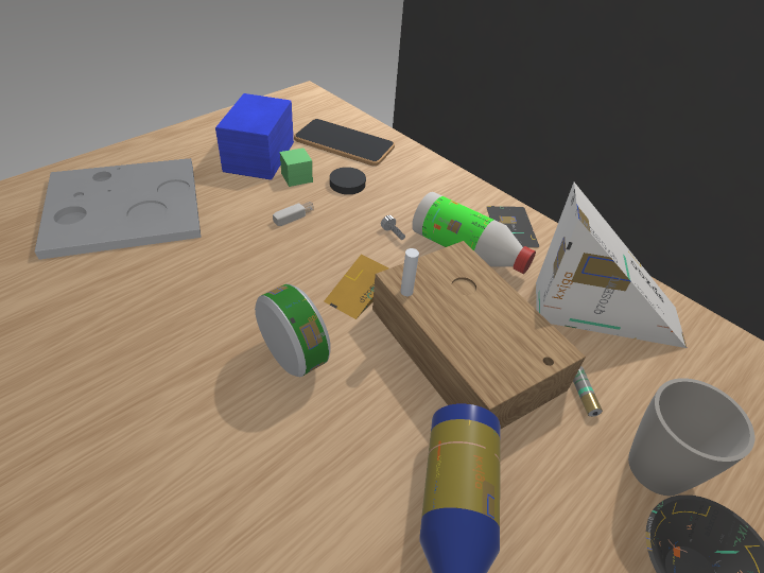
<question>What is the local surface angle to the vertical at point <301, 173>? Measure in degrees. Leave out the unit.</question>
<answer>0</answer>
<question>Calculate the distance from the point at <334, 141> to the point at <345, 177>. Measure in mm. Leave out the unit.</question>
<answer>104</answer>
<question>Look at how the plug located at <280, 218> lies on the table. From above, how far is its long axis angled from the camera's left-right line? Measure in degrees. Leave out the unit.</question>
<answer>39</answer>
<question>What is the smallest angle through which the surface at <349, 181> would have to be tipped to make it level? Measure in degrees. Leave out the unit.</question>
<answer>1</answer>
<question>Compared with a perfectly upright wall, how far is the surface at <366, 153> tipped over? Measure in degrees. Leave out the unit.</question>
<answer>89</answer>
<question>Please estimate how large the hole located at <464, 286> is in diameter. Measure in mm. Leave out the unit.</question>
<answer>26</answer>
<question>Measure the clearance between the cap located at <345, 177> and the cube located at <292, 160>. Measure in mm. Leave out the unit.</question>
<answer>23</answer>
